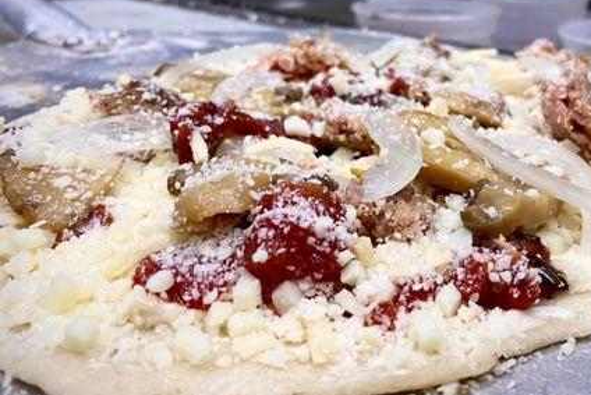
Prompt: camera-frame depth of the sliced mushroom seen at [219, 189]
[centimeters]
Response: 30.2

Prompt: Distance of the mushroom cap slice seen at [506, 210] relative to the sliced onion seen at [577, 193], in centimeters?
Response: 2.1

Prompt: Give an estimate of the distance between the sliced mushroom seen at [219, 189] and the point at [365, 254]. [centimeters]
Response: 4.2

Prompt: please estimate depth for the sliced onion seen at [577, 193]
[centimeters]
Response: 31.2

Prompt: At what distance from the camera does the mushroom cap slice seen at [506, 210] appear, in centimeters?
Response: 30.6

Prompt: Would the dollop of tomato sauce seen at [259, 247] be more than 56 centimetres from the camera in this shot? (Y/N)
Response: N

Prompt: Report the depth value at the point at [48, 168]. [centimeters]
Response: 33.1

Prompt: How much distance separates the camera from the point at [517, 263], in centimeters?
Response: 29.2

